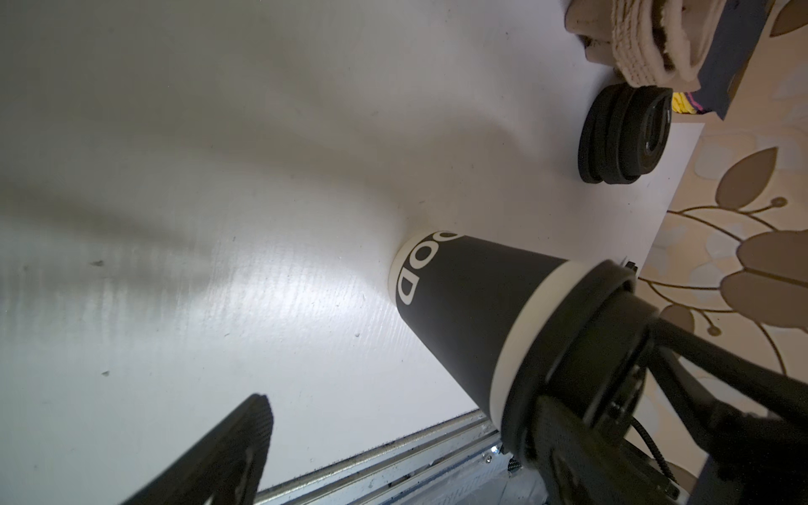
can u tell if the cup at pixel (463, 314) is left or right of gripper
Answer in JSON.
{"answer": "right"}

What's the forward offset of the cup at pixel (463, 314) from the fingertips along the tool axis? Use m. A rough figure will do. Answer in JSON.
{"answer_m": 0.04}

